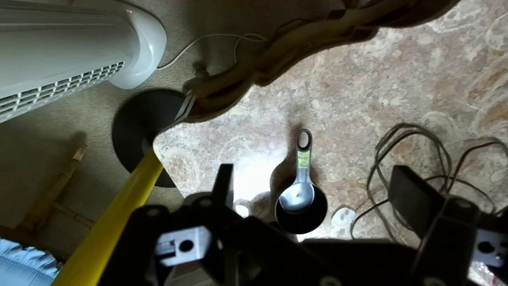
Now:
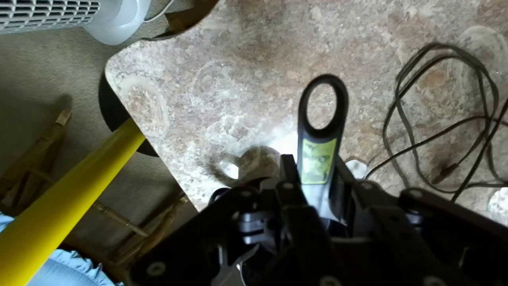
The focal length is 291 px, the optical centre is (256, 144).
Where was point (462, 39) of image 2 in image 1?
[423, 120]
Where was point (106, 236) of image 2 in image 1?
hidden
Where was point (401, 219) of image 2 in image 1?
on the gripper
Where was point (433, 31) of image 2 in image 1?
[401, 115]
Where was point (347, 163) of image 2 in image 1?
[339, 210]
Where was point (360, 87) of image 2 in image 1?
[348, 154]
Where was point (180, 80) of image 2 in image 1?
[211, 150]
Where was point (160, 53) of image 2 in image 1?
[197, 131]
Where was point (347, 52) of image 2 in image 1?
[338, 129]
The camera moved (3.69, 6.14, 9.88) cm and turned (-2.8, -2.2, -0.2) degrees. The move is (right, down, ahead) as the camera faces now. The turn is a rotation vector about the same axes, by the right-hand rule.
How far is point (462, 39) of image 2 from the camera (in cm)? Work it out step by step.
Match in image 1: (423, 120)
Lens distortion: small
Without the rotation = (423, 120) rotated by (2.8, 2.2, 0.2) degrees = (439, 106)
Disparity in y = 106 - 39 = 67 px
Pixels from centre = 106 - 144 = -38 px
Depth = (focal length * move down - pixels from centre * move ahead) / disparity = (291 * 6.14 - (-38) * 9.88) / 67 = (1786.74 - (-375.44)) / 67 = 2162.18 / 67 = 32.3 cm
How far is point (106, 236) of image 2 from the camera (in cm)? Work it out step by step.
Match in image 1: hidden, so can't triangulate
Depth: about 109.3 cm
